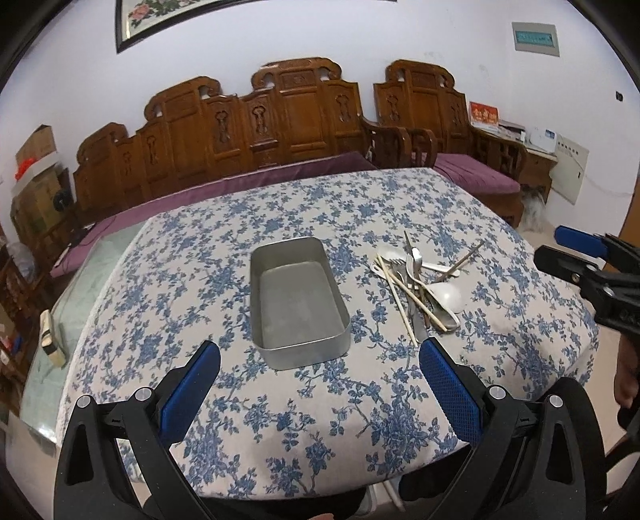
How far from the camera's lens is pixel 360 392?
0.884 feet

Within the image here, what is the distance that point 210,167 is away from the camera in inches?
49.45

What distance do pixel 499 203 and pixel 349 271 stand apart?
1093 mm

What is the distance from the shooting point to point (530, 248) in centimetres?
43.1

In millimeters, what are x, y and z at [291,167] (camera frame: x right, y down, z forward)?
(-154, -565, 1236)

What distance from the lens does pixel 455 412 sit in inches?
2.85

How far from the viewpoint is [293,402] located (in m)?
0.267

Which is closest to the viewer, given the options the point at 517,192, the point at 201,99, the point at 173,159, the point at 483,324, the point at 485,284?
the point at 483,324

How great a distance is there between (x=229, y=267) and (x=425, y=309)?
368 millimetres

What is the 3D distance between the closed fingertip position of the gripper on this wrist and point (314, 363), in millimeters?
190

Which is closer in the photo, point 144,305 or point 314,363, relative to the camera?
point 314,363

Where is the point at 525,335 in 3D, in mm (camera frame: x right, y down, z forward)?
(329, 101, 280)

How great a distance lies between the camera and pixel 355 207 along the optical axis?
1.985 feet

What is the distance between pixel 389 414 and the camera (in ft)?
0.799

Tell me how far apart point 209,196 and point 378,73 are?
49.14 inches

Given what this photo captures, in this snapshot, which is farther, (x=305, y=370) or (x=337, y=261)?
(x=337, y=261)

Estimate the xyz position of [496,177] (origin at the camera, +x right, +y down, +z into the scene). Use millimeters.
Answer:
(932, -501, 983)

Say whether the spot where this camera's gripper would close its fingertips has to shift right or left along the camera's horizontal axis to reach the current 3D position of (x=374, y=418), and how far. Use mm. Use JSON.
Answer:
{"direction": "right", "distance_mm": 63}

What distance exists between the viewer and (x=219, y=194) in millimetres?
1096

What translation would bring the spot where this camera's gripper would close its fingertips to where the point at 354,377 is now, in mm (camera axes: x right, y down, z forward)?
(44, 96, 155)

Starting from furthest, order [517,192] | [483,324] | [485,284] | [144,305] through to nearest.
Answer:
[517,192]
[144,305]
[485,284]
[483,324]

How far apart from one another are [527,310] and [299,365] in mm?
395

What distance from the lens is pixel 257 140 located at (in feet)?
4.054

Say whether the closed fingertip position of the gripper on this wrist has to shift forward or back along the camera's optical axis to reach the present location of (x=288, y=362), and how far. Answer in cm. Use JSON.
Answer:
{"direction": "forward", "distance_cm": 15.6}

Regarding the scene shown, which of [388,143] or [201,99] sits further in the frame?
[201,99]

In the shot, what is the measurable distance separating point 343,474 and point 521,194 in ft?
4.902

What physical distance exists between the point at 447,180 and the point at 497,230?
1.043 feet
